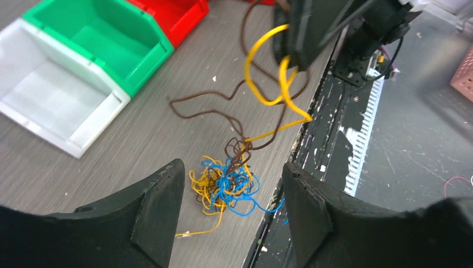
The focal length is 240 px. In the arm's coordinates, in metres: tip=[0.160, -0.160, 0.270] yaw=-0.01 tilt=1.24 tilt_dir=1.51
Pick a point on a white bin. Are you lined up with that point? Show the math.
White bin: pixel (63, 99)
Going straight down, the gripper lands at: (208, 201)
Error right in the picture ≈ -0.248 m
Error up in the picture ≈ 0.160 m
Picture right, in the arm's axes = (cos(yaw), sin(yaw)) = (cos(-0.01), sin(-0.01)) = (1.000, -0.010)
Picture up, in the arm's axes = (-sin(yaw), cos(yaw)) = (0.010, 1.000)
Move = error right * picture right + error up * picture up = -0.248 * (1.000, -0.010) + 0.160 * (0.010, 1.000) = (-0.246, 0.162) m
Target = tip + move = (0.160, -0.160) + (-0.246, 0.162) = (-0.086, 0.002) m
Distance to move = sqrt((-0.246)^2 + 0.162^2) = 0.295 m
Lined up (within 0.02 m)? 0.295 >= 0.02, so no
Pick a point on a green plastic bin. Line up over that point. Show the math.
Green plastic bin: pixel (105, 29)
Going straight down, the gripper lands at: (208, 201)
Error right in the picture ≈ -0.208 m
Error up in the picture ≈ 0.311 m
Picture right, in the arm's axes = (cos(yaw), sin(yaw)) = (cos(-0.01), sin(-0.01)) = (1.000, -0.010)
Picture up, in the arm's axes = (-sin(yaw), cos(yaw)) = (0.010, 1.000)
Move = error right * picture right + error up * picture up = -0.208 * (1.000, -0.010) + 0.311 * (0.010, 1.000) = (-0.205, 0.313) m
Target = tip + move = (0.160, -0.160) + (-0.205, 0.313) = (-0.045, 0.153) m
Distance to move = sqrt((-0.205)^2 + 0.313^2) = 0.374 m
Lined up before moving (within 0.02 m)? 0.374 >= 0.02, so no
